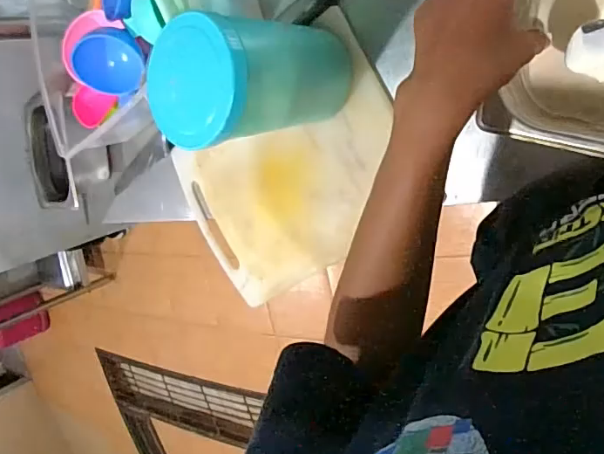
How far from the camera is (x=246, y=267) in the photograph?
2.329 feet

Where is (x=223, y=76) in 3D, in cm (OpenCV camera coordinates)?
(-6.4, -11.0, 39.9)

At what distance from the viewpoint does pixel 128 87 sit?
25.86 inches

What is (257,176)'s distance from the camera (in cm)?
65.1

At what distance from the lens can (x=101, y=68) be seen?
2.019 feet

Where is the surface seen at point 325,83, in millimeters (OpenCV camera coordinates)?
(20, -137, 510)

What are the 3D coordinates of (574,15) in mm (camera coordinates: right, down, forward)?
(224, -180, 384)

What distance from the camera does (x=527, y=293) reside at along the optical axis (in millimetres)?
286

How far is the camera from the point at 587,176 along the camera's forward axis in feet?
1.460

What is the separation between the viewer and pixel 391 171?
0.360 meters

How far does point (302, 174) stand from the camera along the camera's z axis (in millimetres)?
612

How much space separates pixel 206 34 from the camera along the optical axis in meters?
0.396
